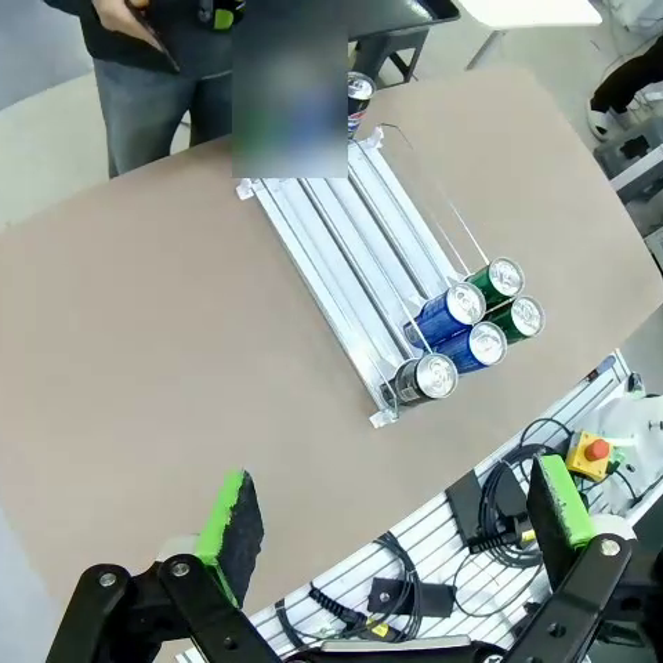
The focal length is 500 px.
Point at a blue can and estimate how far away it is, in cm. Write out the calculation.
Pixel: (449, 314)
Edges: (434, 299), (455, 333)
Size in the image = √((455 - 434)² + (333 - 299)²) = 40 px
Physical size ≈ 4.9 cm
Depth = focal length × physical size / size in the image = 500 × 4.9 / 40 = 61.2 cm
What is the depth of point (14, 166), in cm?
138.9
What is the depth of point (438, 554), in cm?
79.1
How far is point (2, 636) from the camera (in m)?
1.04
